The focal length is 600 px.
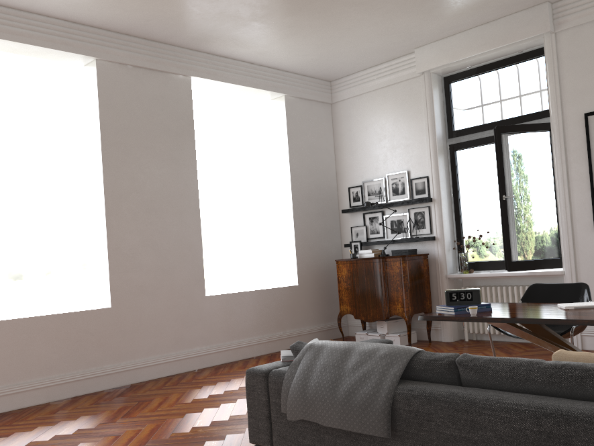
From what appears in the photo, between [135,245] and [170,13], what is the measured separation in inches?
102

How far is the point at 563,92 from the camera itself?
6906 mm

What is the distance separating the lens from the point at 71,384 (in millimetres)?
6133

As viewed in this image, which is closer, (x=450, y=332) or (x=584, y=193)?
(x=584, y=193)

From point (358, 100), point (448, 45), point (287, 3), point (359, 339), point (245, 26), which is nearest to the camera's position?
point (287, 3)

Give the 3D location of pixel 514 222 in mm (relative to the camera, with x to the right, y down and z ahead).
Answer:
(2600, -3, 7131)

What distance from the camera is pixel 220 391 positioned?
588 centimetres

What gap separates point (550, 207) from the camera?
716 centimetres

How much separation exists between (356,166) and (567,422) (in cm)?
709

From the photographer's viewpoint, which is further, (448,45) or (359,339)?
(359,339)

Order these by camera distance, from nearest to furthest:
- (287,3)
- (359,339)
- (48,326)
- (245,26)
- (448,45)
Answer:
(48,326), (287,3), (245,26), (448,45), (359,339)

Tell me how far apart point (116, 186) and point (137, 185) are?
0.27 meters

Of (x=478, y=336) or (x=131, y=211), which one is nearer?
(x=131, y=211)

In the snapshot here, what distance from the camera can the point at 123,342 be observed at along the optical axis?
6.60 m

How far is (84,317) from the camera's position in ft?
20.7

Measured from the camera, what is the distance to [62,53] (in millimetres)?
6455

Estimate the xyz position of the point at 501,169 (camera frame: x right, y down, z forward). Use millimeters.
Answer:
(2445, -636, 7140)

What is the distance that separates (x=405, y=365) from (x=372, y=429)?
34 centimetres

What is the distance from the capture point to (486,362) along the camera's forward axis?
104 inches

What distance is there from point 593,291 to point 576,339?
1.94 feet

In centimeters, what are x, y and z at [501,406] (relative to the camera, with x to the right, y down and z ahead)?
(83, 74, 239)

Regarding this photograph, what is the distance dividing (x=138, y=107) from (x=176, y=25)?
1.04 metres

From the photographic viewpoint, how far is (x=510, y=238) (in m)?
7.12
